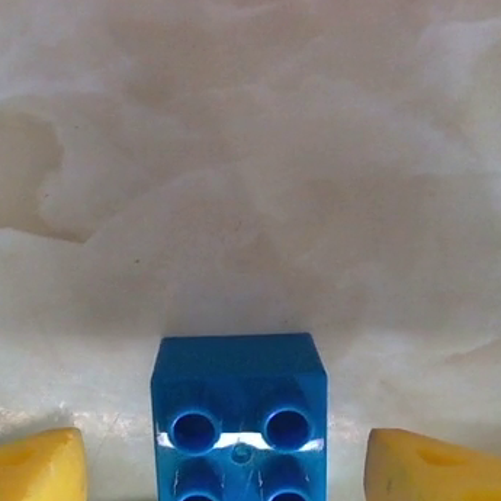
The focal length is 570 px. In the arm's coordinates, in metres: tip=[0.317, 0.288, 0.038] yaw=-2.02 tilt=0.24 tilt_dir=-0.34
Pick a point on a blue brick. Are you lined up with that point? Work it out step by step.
Blue brick: at (238, 432)
Spot straight below the gripper: (228, 430)
Error right in the image ~ 0.002 m
Error up in the image ~ 0.000 m
Image right, in the arm's axes = (cos(yaw), sin(yaw)) = (cos(-2.02), sin(-2.02)) = (-0.434, -0.901)
Image up, in the arm's axes = (-sin(yaw), cos(yaw)) = (0.901, -0.434)
Move = error right * image right + error up * image up = 0.002 * (-0.434, -0.901) + 0.000 * (0.901, -0.434) = (-0.001, -0.002) m
New position = tip + move = (0.317, 0.288) + (-0.001, -0.002) = (0.316, 0.286) m
Length of the move = sqrt((-0.001)**2 + (-0.002)**2) = 0.002 m
Lined up (within 0.02 m)? 0.002 < 0.02, so yes
